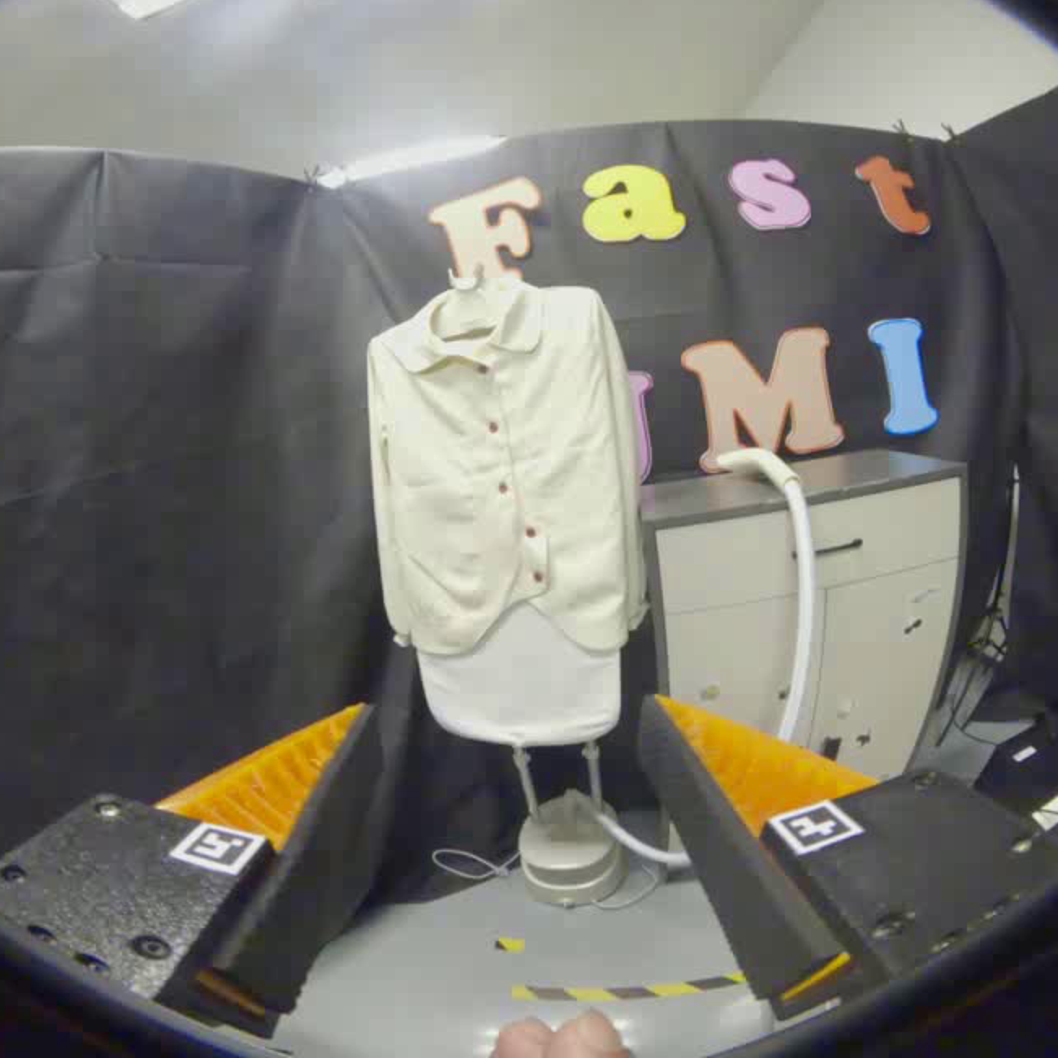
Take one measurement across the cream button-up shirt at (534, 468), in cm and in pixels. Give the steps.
Physical size ≈ 42.4 cm
Edge pixels: (372, 477), (637, 463)
Size in pixels = √((637 − 372)² + (477 − 463)²) = 265 px
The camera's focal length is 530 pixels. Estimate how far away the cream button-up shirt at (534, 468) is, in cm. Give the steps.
Distance from the camera = focal length × physical size / size in pixels = 530 × 42.4 / 265 = 84.8 cm
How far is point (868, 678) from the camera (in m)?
0.699
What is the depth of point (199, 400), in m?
0.769
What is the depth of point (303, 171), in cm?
102.6
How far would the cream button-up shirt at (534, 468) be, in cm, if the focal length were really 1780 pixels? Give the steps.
Distance from the camera = focal length × physical size / size in pixels = 1780 × 42.4 / 265 = 284.8 cm
